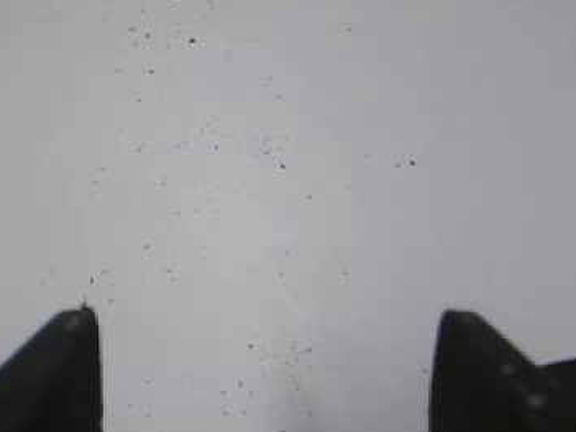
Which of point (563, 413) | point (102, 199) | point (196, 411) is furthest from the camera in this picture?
point (102, 199)

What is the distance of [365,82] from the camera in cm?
34.7

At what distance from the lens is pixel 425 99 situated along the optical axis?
0.34 metres

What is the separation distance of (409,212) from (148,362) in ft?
0.40

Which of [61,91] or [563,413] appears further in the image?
[61,91]

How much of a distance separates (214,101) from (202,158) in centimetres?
2.7

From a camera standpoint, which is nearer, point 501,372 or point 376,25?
point 501,372

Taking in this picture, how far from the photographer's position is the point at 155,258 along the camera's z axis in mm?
335

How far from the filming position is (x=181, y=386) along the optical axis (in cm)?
32.2

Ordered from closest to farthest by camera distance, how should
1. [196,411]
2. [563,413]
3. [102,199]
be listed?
1. [563,413]
2. [196,411]
3. [102,199]

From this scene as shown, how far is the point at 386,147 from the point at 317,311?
0.07 metres

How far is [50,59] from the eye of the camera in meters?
0.36

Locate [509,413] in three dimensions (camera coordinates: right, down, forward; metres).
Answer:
(0.025, 0.022, 0.094)

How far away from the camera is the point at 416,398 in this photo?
0.32 meters

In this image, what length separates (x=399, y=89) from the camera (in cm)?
34.5

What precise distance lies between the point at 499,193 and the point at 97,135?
0.17m

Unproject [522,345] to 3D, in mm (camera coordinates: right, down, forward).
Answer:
(89, 49, 319)

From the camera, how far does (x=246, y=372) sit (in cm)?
32.2

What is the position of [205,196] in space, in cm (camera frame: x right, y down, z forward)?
(-3.5, -0.8, 34.0)

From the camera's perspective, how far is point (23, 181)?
0.35 metres

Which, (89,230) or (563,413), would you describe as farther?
(89,230)

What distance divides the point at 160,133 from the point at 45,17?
81 millimetres

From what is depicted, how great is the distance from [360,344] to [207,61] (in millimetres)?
138
